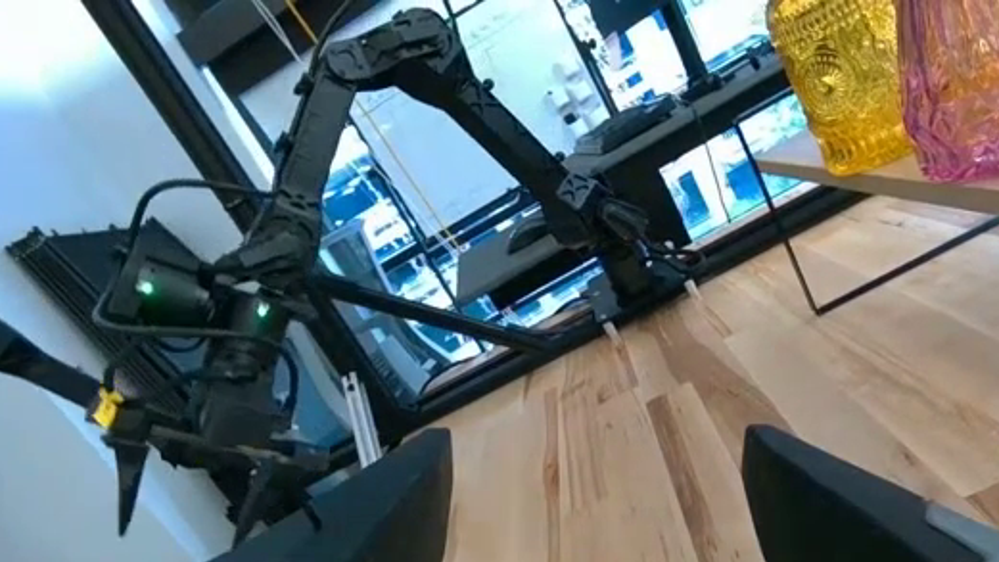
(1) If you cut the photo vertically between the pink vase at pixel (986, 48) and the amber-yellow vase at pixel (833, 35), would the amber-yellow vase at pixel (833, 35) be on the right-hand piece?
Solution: no
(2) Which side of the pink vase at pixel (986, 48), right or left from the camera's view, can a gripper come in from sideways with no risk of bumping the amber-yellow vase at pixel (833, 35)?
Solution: right
